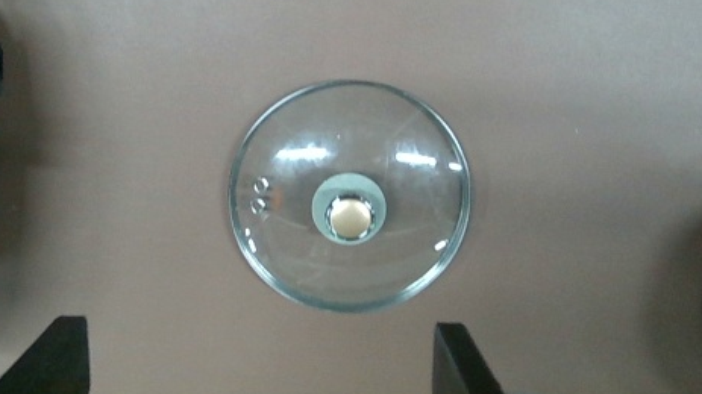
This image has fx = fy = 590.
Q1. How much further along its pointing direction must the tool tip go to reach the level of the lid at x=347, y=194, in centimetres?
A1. The lid at x=347, y=194 is 38 cm ahead.

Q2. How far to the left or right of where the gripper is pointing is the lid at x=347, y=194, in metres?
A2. It's 0.06 m to the right.

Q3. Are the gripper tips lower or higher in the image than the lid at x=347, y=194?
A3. In the image, the gripper tips appear lower than the lid at x=347, y=194.

